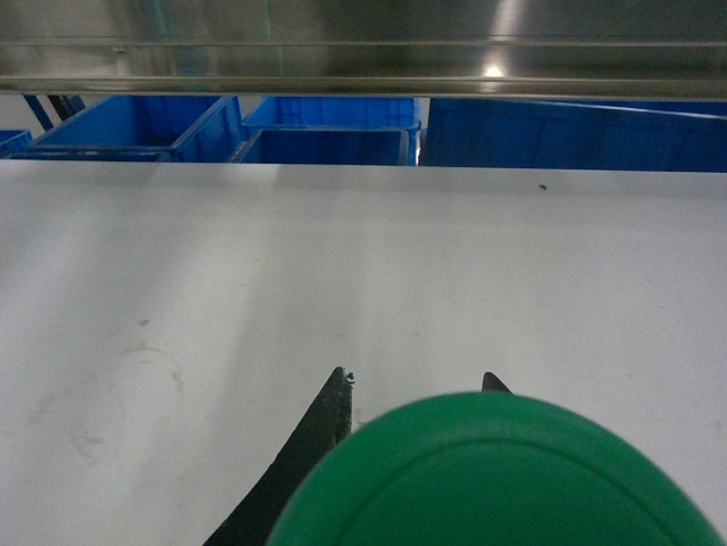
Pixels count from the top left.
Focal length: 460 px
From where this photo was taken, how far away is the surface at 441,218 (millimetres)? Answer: 341 mm
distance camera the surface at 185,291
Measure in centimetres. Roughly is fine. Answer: 30 cm
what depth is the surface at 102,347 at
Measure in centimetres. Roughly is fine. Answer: 27 cm
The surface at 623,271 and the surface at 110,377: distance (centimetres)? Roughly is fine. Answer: 33 cm
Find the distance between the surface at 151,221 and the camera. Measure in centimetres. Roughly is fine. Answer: 35 cm
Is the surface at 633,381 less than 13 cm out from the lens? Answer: no
